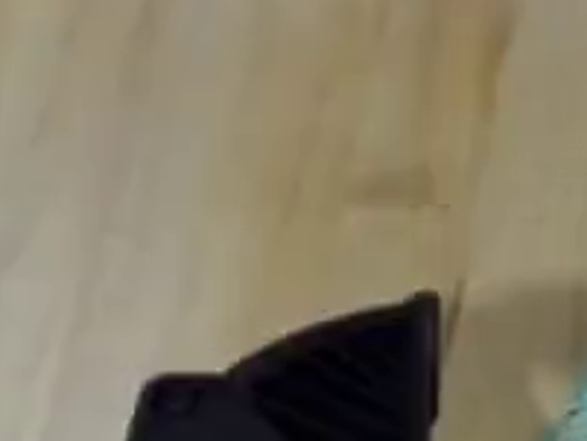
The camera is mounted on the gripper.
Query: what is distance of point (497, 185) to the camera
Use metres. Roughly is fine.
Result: 0.35 metres
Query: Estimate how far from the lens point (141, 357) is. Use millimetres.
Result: 384 millimetres
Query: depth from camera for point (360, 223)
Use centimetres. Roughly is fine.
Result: 37 centimetres
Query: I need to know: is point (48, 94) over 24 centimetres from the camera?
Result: yes
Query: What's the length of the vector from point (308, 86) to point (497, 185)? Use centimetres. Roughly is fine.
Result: 8 centimetres
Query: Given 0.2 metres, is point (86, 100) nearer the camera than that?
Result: no
